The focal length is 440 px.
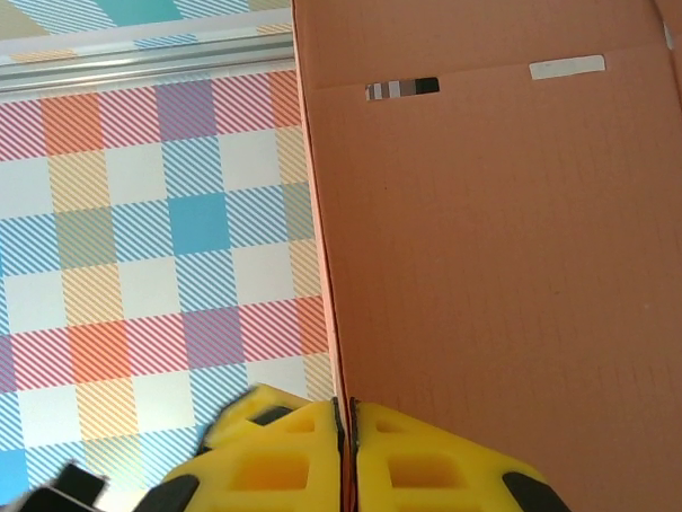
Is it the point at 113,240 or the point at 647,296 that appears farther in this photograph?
the point at 113,240

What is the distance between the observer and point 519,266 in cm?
12.0

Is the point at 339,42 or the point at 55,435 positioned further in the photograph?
the point at 55,435

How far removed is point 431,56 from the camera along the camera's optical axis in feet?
0.414

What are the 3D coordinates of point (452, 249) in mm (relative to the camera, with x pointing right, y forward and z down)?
(30, 120, -2)

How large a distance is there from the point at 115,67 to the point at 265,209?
0.986 ft

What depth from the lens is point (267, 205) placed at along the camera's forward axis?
0.674 metres

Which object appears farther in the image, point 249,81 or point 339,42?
point 249,81

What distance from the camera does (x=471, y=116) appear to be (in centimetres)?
12.4

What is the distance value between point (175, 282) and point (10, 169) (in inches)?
11.82

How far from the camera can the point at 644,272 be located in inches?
4.68

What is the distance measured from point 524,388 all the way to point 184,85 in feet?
2.270

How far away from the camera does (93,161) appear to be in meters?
0.667

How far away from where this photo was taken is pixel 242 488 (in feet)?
0.213

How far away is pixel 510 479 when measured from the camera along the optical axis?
60 mm

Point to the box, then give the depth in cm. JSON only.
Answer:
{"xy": [505, 268], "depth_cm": 12.0}

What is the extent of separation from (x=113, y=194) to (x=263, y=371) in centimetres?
35.1

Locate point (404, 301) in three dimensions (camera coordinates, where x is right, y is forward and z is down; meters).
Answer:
(0.017, 0.119, 0.012)
